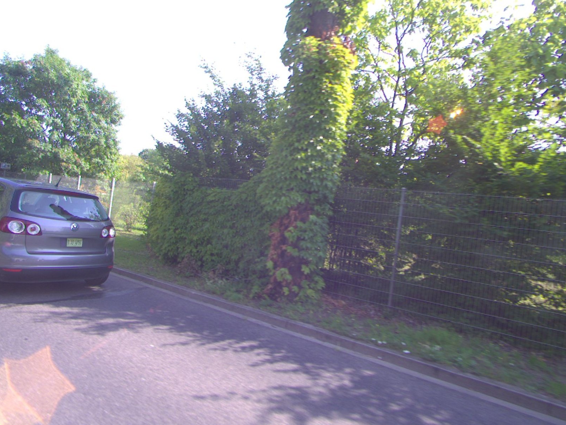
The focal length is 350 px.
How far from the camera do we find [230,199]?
7311mm

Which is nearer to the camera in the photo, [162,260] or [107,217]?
[107,217]

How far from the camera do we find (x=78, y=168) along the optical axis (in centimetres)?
1870

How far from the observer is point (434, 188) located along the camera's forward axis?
620 cm

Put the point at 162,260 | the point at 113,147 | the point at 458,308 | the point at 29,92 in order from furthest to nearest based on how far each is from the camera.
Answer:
the point at 113,147 > the point at 29,92 > the point at 162,260 > the point at 458,308

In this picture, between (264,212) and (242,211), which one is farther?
(242,211)

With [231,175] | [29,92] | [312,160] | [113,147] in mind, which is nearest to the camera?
[312,160]

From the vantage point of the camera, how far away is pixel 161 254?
28.1ft

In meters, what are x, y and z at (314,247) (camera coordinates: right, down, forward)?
(0.50, 0.53, 5.60)

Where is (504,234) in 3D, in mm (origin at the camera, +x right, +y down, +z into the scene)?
(3074, 301, 4795)

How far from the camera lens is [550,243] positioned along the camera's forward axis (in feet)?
16.1

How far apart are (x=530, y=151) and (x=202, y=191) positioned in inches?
249

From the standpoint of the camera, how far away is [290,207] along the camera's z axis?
5.57m

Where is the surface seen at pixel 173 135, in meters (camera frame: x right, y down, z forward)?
(-2.58, -1.74, 8.31)

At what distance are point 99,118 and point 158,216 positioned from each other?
12156 mm

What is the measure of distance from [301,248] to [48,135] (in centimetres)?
1806

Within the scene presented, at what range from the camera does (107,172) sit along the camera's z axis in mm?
20615

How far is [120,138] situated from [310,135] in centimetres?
1740

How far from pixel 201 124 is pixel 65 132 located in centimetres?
1370

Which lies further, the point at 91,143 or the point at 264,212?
the point at 91,143

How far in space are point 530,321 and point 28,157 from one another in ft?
68.1

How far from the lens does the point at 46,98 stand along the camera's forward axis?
17.9 metres

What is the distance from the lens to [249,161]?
10.3m
